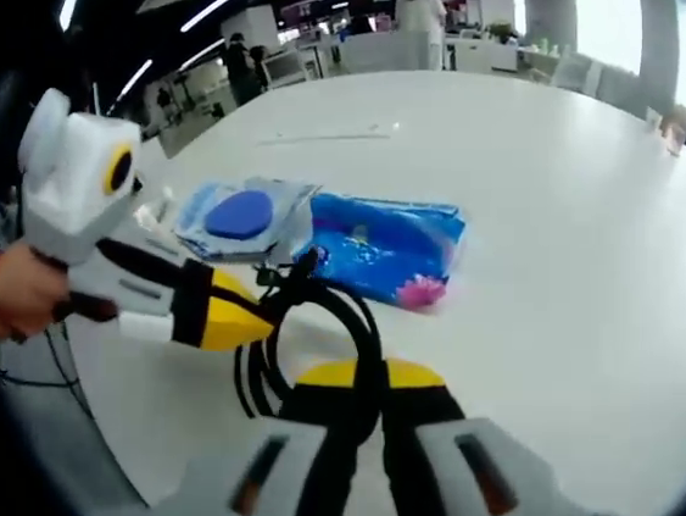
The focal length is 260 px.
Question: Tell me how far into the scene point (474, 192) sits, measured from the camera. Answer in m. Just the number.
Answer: 0.242

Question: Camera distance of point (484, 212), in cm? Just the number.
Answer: 22.1

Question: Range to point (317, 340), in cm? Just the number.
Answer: 18.3

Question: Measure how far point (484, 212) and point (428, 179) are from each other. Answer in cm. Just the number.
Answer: 8.0

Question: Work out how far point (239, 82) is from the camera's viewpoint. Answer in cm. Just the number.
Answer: 277.8

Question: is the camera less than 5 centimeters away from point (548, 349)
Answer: no

